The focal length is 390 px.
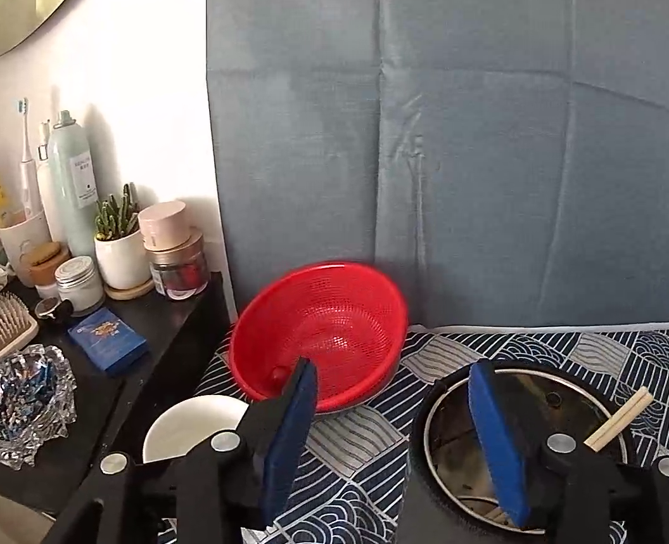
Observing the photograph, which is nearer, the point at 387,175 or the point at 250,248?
the point at 387,175

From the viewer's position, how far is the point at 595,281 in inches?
16.09

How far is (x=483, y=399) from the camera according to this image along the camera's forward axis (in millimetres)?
96

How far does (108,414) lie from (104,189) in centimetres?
30.2

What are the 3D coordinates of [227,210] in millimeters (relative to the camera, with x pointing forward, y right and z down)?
(436, -124, -70)

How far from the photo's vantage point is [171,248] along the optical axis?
1.308 feet

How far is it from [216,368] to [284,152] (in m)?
0.248

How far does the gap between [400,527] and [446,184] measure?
1.048 ft

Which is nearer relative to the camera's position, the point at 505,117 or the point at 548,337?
the point at 505,117

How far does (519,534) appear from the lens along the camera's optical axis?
104 millimetres

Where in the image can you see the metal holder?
(475,543)

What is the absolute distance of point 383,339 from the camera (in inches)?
15.30

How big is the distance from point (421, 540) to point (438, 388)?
0.250ft

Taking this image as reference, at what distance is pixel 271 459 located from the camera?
0.248 feet

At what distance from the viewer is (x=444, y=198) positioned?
39.2 centimetres

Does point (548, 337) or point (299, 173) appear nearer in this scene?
point (299, 173)

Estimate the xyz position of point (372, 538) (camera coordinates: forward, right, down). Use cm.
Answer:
(24.4, 2.1, 20.1)

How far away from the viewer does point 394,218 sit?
0.411 meters
